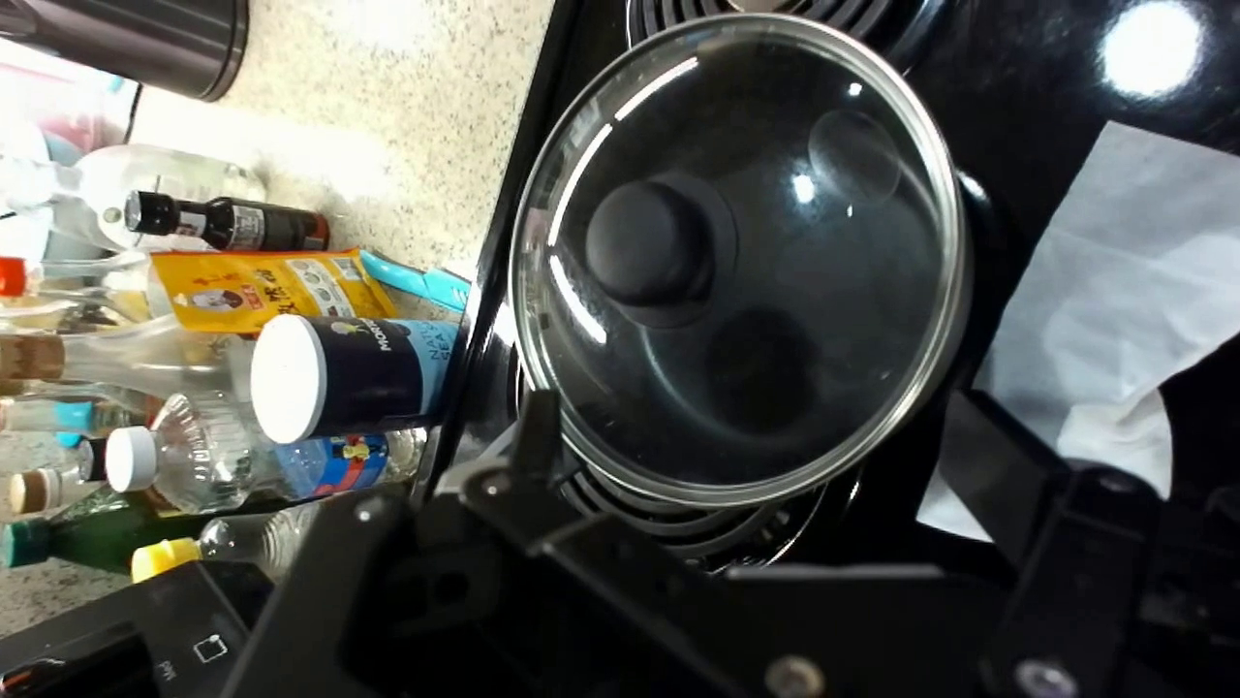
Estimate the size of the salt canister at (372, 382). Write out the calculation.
Actual span ≈ 13.0 cm
Edges: (250, 378), (441, 385)
Span in the image = √((441 − 250)² + (385 − 378)²) = 191 px
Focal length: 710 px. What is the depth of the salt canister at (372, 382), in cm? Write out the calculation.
Distance from the camera = focal length × actual span / span in the image = 710 × 13.0 / 191 = 48.3 cm
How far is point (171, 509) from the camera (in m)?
0.581
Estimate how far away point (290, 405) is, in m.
0.473
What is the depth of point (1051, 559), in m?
0.092
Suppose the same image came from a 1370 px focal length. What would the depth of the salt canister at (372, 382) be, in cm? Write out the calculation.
Distance from the camera = focal length × actual span / span in the image = 1370 × 13.0 / 191 = 93.2 cm
